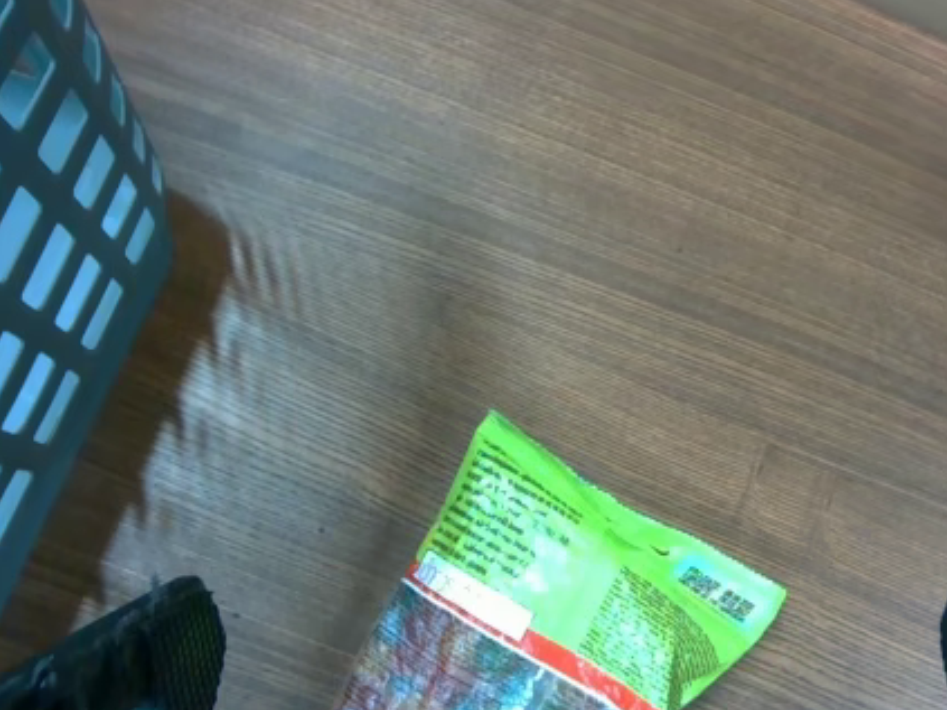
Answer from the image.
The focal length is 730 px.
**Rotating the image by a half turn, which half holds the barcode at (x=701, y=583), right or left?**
Left.

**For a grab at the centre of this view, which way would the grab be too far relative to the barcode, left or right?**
Left.

